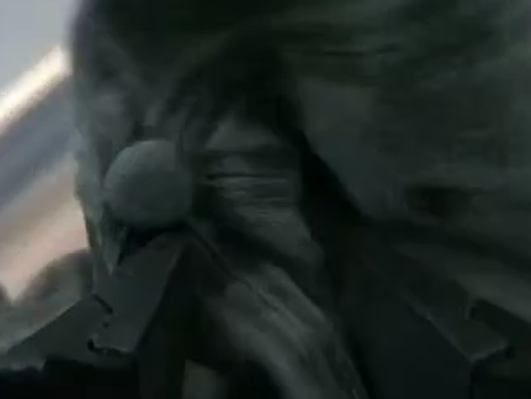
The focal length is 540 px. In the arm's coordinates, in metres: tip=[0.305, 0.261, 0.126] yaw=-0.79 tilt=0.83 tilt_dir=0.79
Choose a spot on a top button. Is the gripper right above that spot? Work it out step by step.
Top button: pixel (144, 181)
Spot straight below the gripper: (272, 252)
Offset right in the picture ≈ -0.023 m
Offset up in the picture ≈ 0.006 m
Picture right, in the arm's axes = (cos(yaw), sin(yaw)) = (cos(-0.79), sin(-0.79)) = (0.704, -0.710)
Picture up, in the arm's axes = (-sin(yaw), cos(yaw)) = (0.710, 0.704)
Move = offset right × picture right + offset up × picture up = -0.023 × (0.704, -0.710) + 0.006 × (0.710, 0.704) = (-0.012, 0.021) m
Goal = tip + move = (0.305, 0.261) + (-0.012, 0.021) = (0.293, 0.282) m
Length of the move = √((-0.012)² + 0.021²) = 0.024 m
Lined up (within 0.02 m)? 0.024 ≥ 0.02, so no
